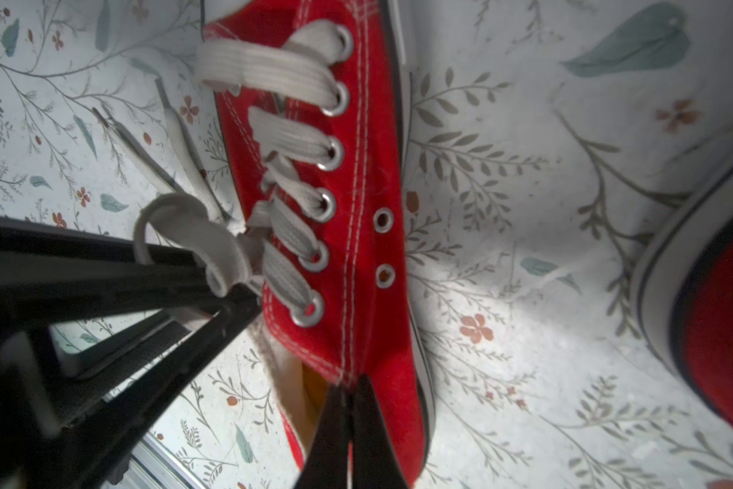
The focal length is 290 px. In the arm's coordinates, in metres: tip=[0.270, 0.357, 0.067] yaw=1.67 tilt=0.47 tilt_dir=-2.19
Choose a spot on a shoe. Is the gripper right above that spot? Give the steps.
Shoe: pixel (689, 251)
Going straight down, the gripper lands at: (396, 316)
Error right in the image ≈ 0.093 m
Error up in the image ≈ 0.046 m
Image right, in the arm's axes = (cos(yaw), sin(yaw)) = (cos(1.67), sin(1.67)) = (-0.099, 0.995)
Image up, in the arm's axes = (-sin(yaw), cos(yaw)) = (-0.995, -0.099)
Move = error right × image right + error up × image up = 0.093 × (-0.099, 0.995) + 0.046 × (-0.995, -0.099) = (-0.055, 0.088) m
Target = tip + move = (0.270, 0.357) + (-0.055, 0.088) = (0.215, 0.445) m
Length of the move = √((-0.055)² + 0.088²) = 0.104 m
Lined up (within 0.02 m)? 0.104 ≥ 0.02, so no
